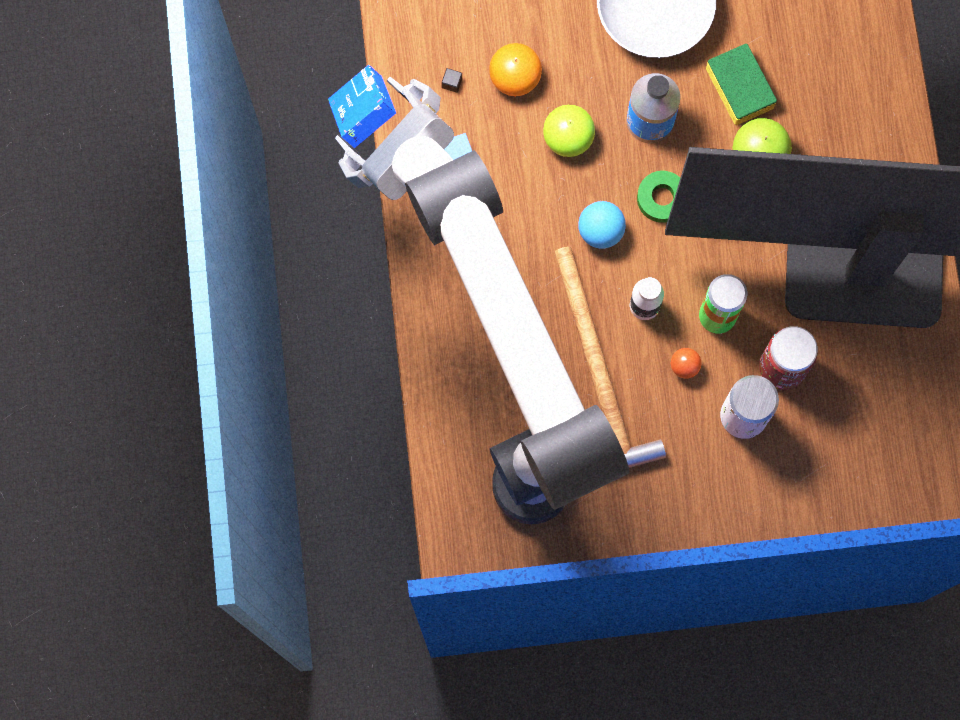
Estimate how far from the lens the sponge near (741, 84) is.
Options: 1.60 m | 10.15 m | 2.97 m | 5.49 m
2.97 m
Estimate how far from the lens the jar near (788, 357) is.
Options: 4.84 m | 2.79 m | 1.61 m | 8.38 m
2.79 m
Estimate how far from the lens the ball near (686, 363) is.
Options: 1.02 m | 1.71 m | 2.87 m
2.87 m
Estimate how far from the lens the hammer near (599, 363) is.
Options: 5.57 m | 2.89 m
2.89 m
